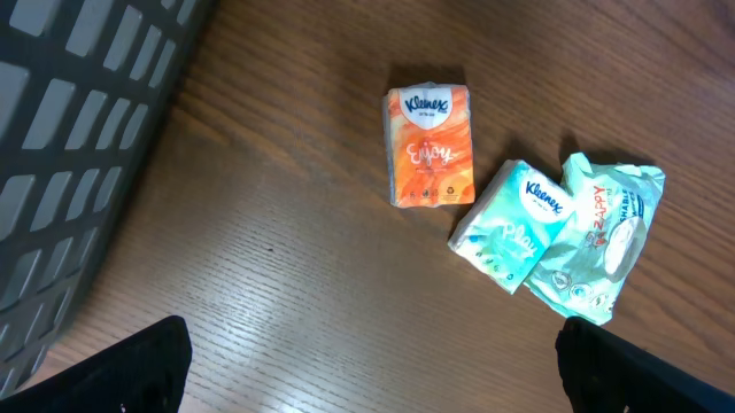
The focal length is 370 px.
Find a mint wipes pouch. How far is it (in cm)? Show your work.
Position in the image: (582, 269)
Edge pixels: (567, 315), (618, 164)
Apparent size = sqrt((618 - 567)**2 + (315 - 164)**2) = 159 px
Actual size ~ 10.9 cm
Depth = focal length * actual size / apparent size = 370 * 10.9 / 159 = 25.4 cm
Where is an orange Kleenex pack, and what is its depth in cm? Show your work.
Position in the image: (425, 108)
Edge pixels: (425, 84), (432, 205)
Apparent size = sqrt((432 - 425)**2 + (205 - 84)**2) = 121 px
Actual size ~ 7.5 cm
Depth = focal length * actual size / apparent size = 370 * 7.5 / 121 = 22.9 cm
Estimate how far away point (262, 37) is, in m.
0.24
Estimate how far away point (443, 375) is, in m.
0.28
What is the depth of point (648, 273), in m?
0.28
